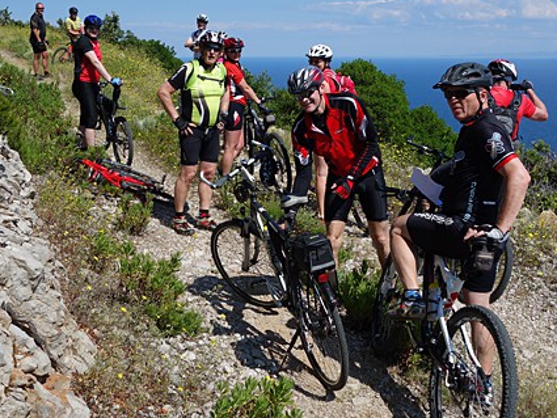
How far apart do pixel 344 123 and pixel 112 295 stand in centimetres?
310

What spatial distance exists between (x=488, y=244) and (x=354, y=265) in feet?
14.6

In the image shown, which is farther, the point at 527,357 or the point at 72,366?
the point at 527,357

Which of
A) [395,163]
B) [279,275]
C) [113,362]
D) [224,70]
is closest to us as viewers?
[113,362]

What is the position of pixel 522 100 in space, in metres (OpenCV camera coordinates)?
(3.32, -1.48, 7.59)

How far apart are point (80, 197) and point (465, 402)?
5.86 meters

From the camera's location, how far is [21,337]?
4.30m

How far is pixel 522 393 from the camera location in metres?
5.62

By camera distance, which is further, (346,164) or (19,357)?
(346,164)

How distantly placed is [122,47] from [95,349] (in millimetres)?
28749

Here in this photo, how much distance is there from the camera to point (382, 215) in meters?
6.20

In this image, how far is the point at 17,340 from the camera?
4.26m

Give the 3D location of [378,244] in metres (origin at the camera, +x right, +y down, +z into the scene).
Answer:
(1.12, 0.40, 6.35)

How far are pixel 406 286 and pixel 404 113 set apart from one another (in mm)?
30944

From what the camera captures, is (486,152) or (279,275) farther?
(279,275)

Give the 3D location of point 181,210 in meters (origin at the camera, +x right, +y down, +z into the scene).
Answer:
(-1.47, 0.02, 8.58)

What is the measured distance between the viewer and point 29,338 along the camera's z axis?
4338 millimetres

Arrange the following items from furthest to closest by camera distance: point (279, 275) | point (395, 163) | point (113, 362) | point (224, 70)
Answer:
point (395, 163), point (224, 70), point (279, 275), point (113, 362)

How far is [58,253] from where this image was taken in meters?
6.26

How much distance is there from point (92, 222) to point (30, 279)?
3.11 m

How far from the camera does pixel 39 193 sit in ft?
24.8

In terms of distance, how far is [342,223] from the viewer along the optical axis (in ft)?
20.1

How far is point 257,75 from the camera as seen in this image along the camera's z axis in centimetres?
2197
